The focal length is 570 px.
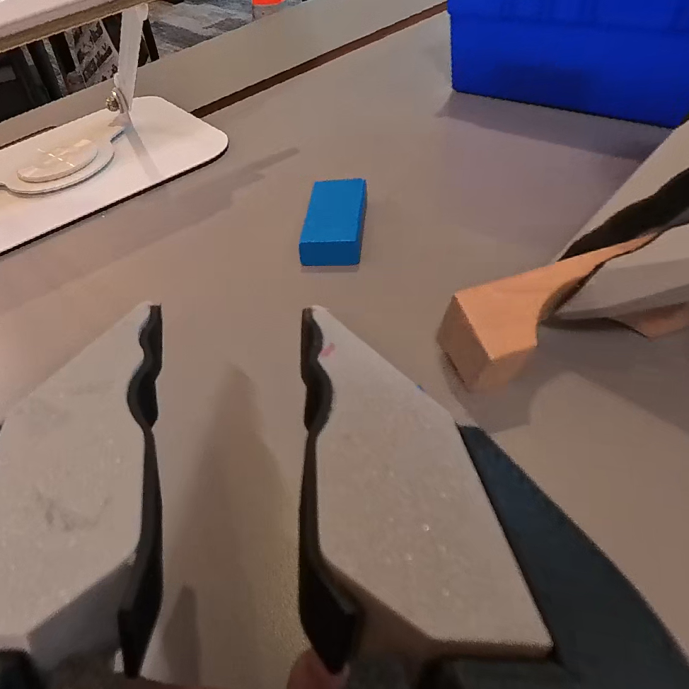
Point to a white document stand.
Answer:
(62, 175)

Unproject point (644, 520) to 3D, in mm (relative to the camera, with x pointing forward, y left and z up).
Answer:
(194, -86, -55)

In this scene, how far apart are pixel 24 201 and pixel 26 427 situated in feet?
1.165

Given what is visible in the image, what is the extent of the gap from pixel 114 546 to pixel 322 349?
0.193ft

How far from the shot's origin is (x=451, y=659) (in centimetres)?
6.5

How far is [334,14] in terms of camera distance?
23.99 inches

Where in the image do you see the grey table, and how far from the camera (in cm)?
(657, 565), 18.4 cm

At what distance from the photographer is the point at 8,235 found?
33.7 cm

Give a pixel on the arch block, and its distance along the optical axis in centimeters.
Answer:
[489, 329], 21.4 centimeters

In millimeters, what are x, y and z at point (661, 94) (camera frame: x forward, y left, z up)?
(361, -164, 135)

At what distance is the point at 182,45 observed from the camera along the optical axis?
317.1cm

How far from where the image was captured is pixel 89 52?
2068mm

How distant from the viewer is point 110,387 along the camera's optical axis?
0.313ft

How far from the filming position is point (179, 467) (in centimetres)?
21.0

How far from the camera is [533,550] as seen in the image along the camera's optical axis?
7.9 centimetres
